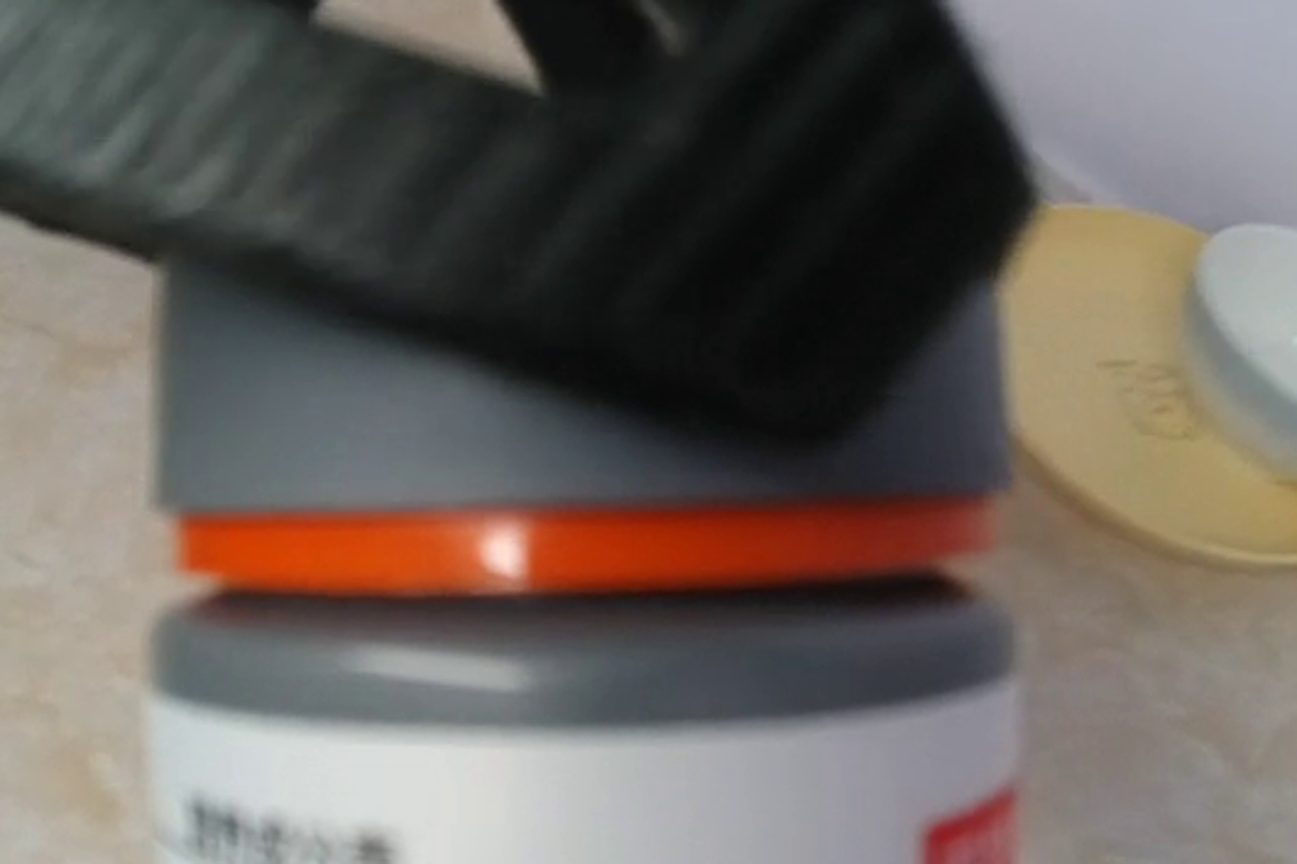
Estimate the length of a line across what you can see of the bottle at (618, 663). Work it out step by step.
Physical size ≈ 4.4 cm
Opposite edges: (157, 663), (1009, 663)
Size in the image = 1009 - 157 = 852 px
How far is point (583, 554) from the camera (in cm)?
5.5
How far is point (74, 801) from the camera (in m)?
0.344
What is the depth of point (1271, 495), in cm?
46.2
